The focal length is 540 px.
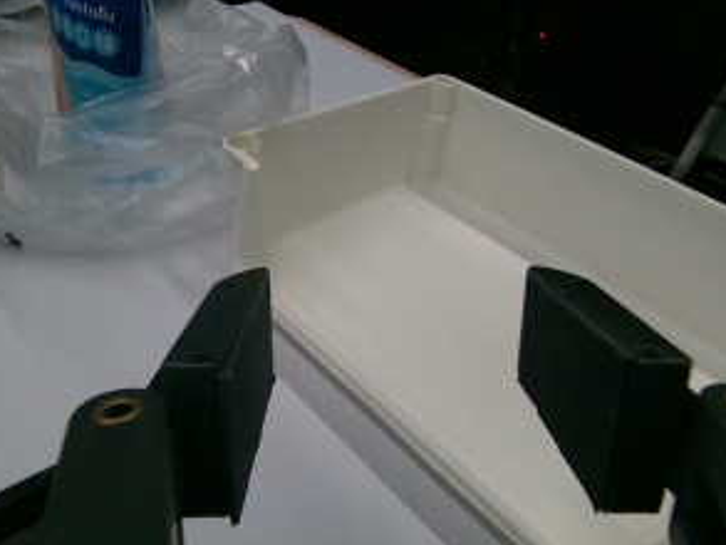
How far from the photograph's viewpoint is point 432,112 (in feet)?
1.275

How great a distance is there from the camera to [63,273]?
30.3 centimetres

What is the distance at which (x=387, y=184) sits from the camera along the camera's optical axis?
40.4 centimetres

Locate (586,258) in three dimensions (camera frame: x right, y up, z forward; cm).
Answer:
(14.8, 0.9, 36.0)

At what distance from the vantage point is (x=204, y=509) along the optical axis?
7.4 cm

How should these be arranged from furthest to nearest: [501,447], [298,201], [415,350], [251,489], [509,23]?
[509,23]
[298,201]
[415,350]
[501,447]
[251,489]

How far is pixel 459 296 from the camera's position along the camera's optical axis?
0.337 m

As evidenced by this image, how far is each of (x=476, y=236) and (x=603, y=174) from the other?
9.2 centimetres

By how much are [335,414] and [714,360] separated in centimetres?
23.0

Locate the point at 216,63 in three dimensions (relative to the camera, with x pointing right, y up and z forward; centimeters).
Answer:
(-7.5, 10.7, 27.2)

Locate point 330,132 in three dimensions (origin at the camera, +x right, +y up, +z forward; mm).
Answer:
(-20, 86, 332)

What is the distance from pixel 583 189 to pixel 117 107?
27.5 centimetres

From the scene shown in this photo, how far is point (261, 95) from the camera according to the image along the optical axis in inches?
10.92

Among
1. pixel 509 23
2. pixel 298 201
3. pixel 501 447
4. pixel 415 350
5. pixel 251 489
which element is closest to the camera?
pixel 251 489

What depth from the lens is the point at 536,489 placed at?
0.249 metres

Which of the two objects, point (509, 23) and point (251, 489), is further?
point (509, 23)

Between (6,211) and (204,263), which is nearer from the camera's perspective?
(6,211)

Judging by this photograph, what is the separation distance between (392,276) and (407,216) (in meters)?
0.066

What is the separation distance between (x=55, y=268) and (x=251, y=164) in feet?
0.451

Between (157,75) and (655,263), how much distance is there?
33.2 cm

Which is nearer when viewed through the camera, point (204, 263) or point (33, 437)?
point (33, 437)

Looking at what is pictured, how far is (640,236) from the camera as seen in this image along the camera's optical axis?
33.0 centimetres

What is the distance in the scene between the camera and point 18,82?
0.433m
